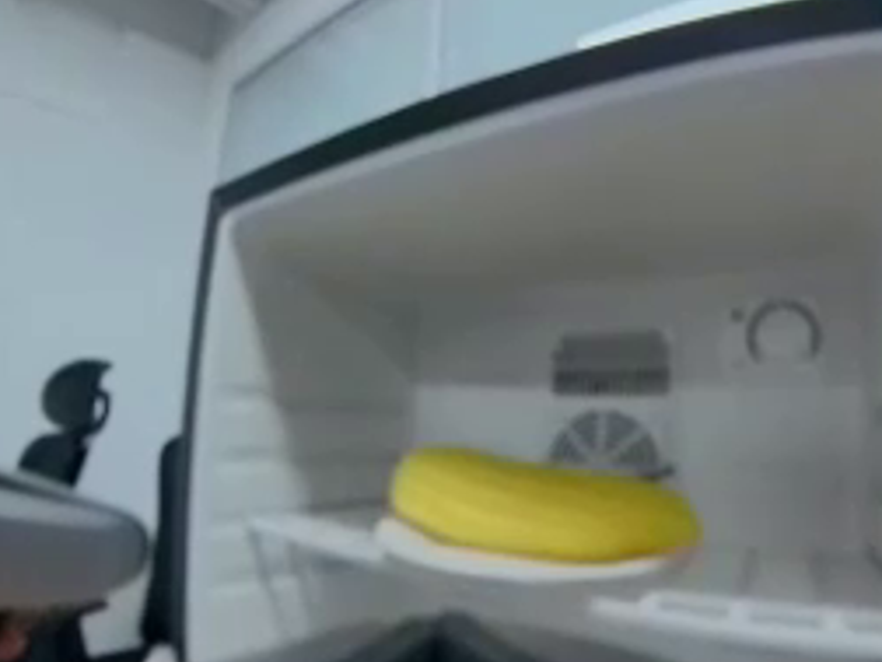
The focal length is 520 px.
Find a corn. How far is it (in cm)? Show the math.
Location: (467, 499)
Edges: (392, 486), (699, 537)
Size in pixels = √((699 - 392)² + (537 - 486)²) = 311 px
Physical size ≈ 14.9 cm
Depth = focal length × physical size / size in pixels = 520 × 14.9 / 311 = 24.9 cm
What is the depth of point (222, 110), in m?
1.877
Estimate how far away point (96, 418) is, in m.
1.093
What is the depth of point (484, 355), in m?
0.413
